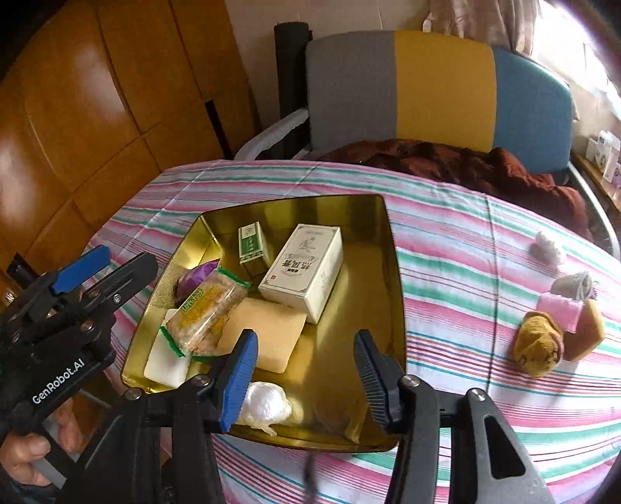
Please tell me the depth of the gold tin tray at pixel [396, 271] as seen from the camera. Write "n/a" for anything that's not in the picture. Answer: 21.1 centimeters
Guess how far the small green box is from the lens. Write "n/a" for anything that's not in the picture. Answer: 30.0 centimeters
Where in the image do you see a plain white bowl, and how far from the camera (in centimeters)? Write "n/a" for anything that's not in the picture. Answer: n/a
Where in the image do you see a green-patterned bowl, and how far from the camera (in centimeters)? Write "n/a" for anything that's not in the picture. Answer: n/a
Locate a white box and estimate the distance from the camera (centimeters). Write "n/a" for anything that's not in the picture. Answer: [307, 268], 22.8 centimeters
